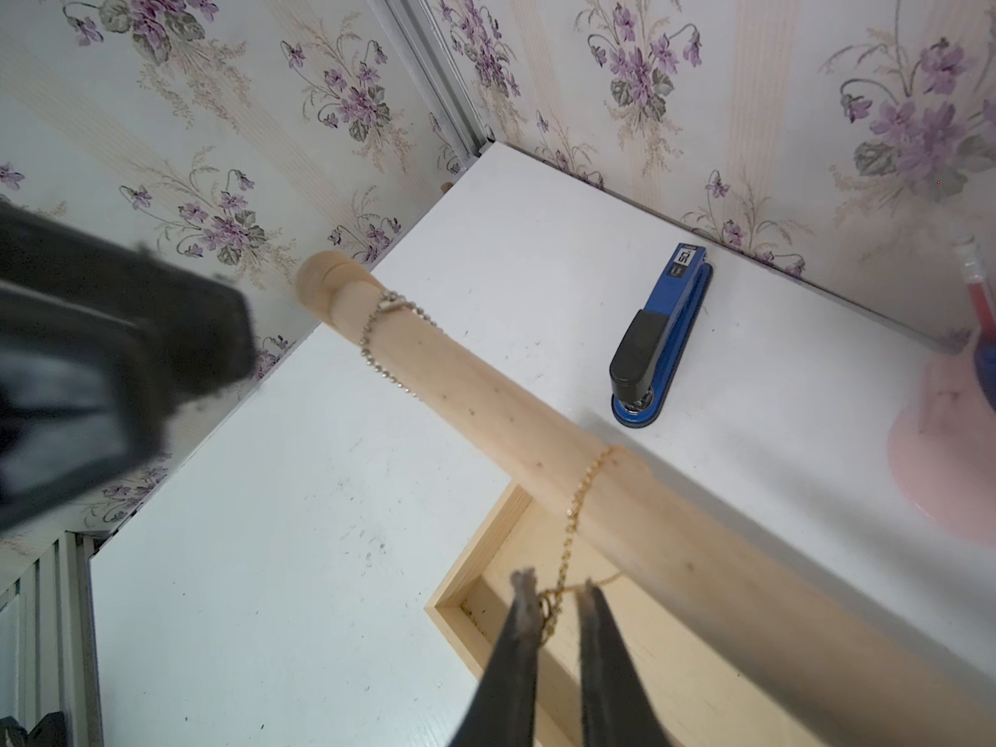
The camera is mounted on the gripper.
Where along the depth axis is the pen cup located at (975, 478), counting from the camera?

The distance between the lens and the pen cup located at (975, 478) is 20.3 centimeters.

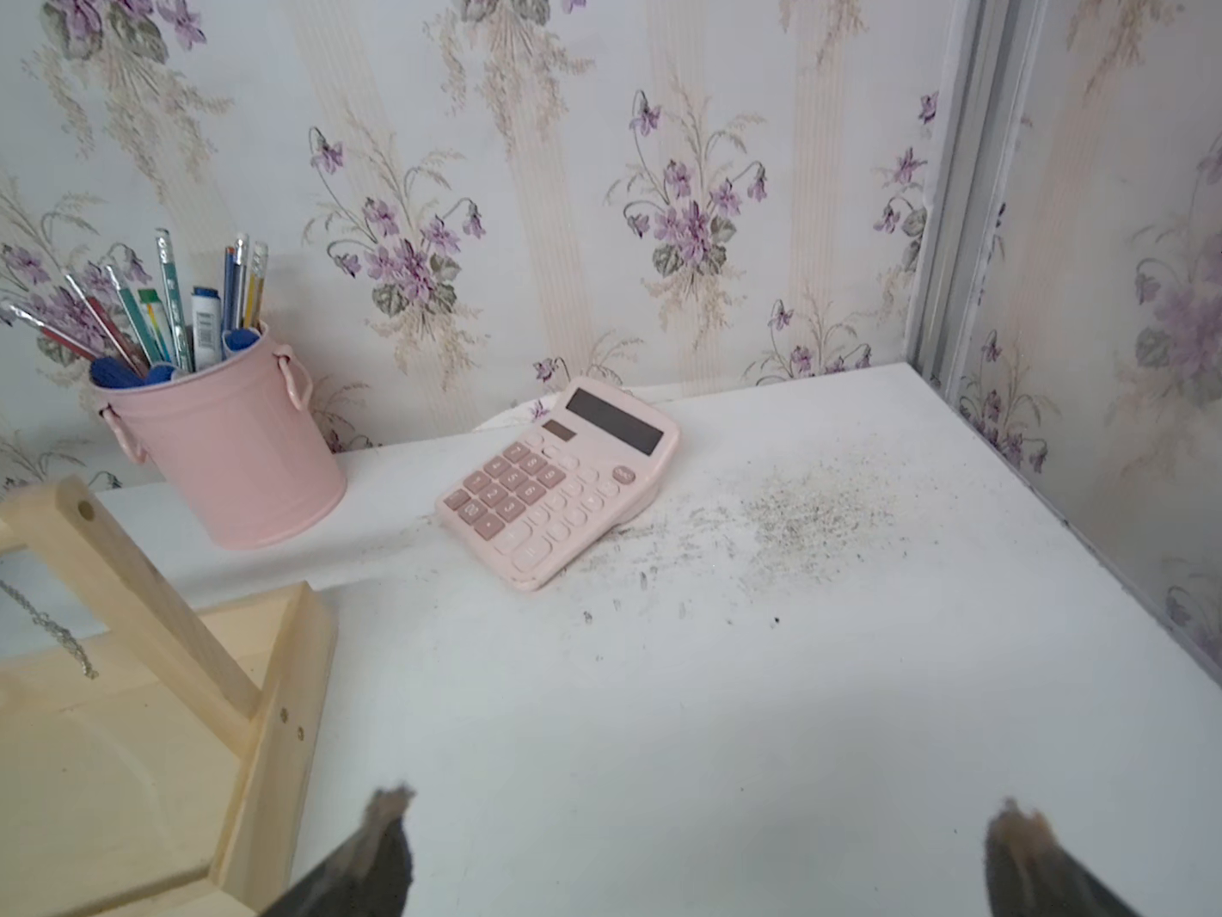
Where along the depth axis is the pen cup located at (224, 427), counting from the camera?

The distance between the lens and the pen cup located at (224, 427) is 34.9 centimeters.

